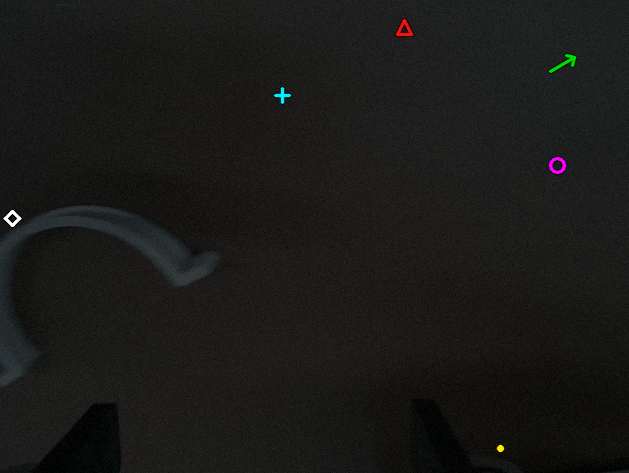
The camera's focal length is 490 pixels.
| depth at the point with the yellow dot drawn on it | 0.42m |
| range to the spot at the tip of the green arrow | 0.30m |
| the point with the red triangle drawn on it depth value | 0.29m |
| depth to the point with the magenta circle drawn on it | 0.33m |
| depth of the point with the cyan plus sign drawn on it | 0.31m |
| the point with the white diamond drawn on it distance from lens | 0.34m |
